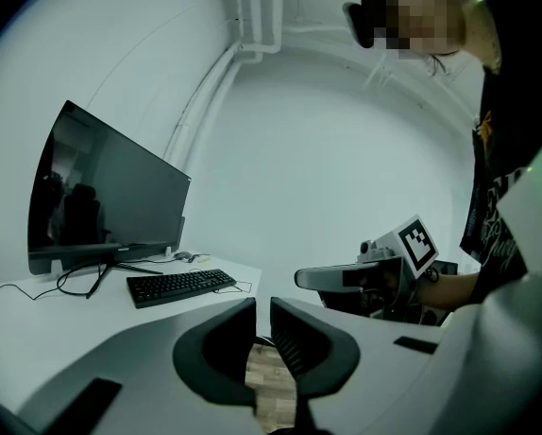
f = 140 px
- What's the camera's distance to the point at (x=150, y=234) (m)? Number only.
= 0.470
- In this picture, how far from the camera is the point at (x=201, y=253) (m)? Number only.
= 0.985
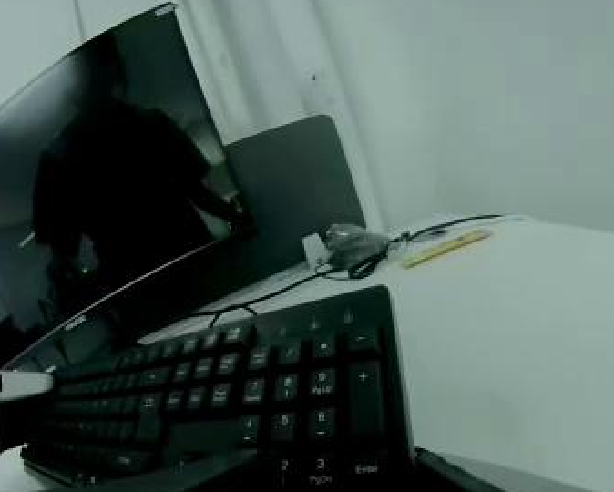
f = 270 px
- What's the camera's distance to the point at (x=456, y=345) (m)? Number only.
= 0.173
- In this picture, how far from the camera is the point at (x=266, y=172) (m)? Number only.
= 0.491
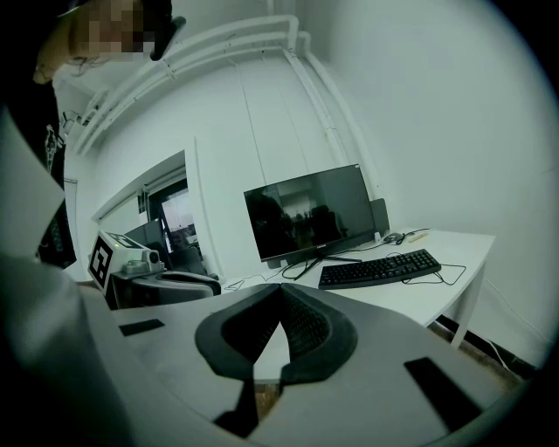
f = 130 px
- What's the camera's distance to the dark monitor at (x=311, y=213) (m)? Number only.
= 0.633
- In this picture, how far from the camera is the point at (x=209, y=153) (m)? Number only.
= 0.884
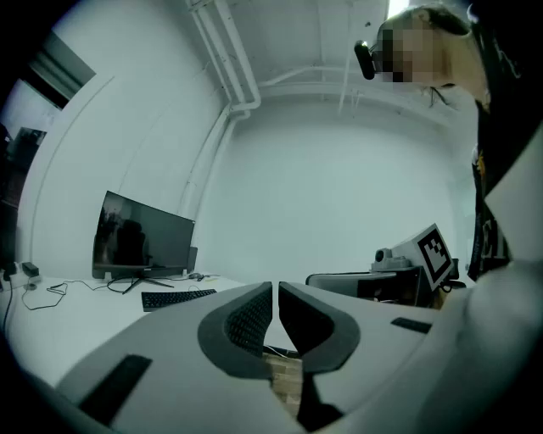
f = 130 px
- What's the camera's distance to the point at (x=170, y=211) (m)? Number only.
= 0.901
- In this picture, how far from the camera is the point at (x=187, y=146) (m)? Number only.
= 0.975
